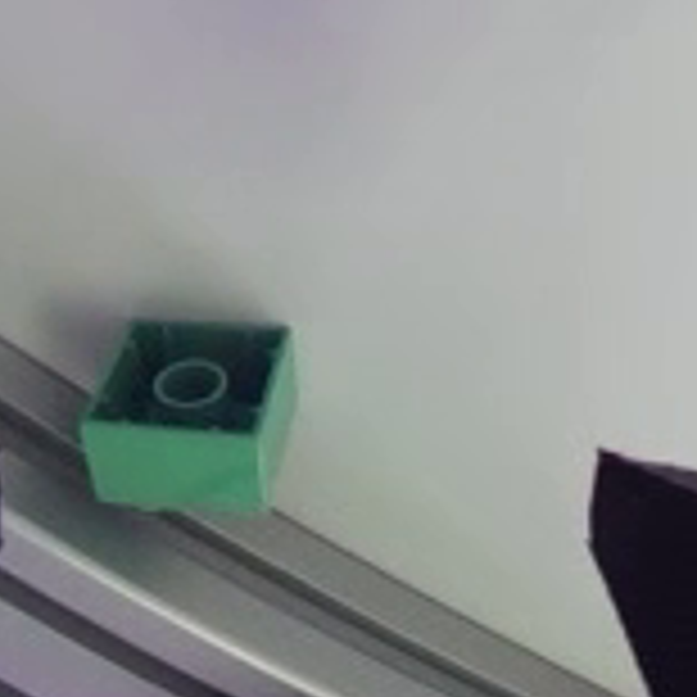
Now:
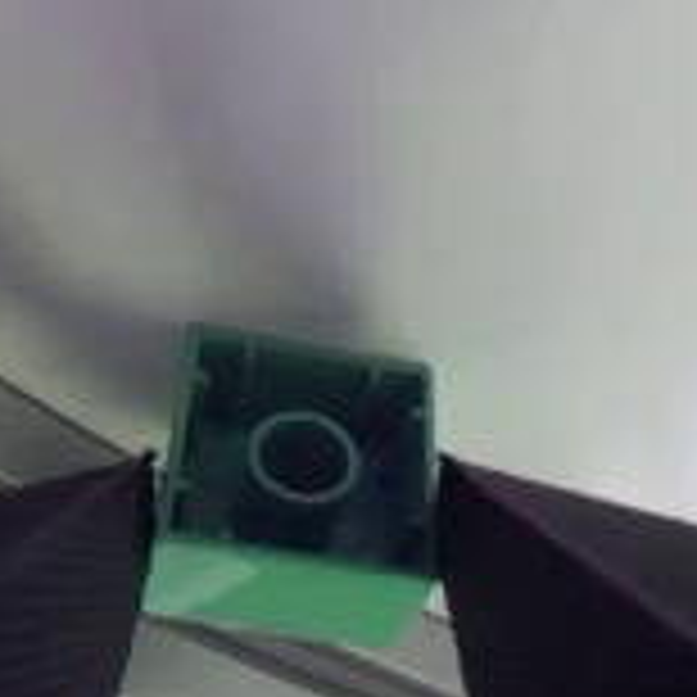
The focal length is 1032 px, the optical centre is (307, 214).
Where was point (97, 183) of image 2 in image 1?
[92, 212]
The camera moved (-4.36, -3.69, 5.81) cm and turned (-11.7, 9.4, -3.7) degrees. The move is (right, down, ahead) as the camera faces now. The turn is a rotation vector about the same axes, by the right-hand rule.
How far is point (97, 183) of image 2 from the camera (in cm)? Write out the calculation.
In image 1: (92, 212)
Lens distortion: small
With the camera's turn undone = (92, 212) rotated by (11.7, -9.4, 3.7) degrees = (-93, -29)
Parallax in y = -29 - 183 = -212 px
Pixels from centre = -29 - 214 = -243 px
Depth = (focal length × move down - pixels from centre × move ahead) / parallax = (1032 × (-3.69) - (-243) × 5.81) / (-212) = (-3808.08 - (-1411.83)) / (-212) = -2396.25 / (-212) = 11.3 cm
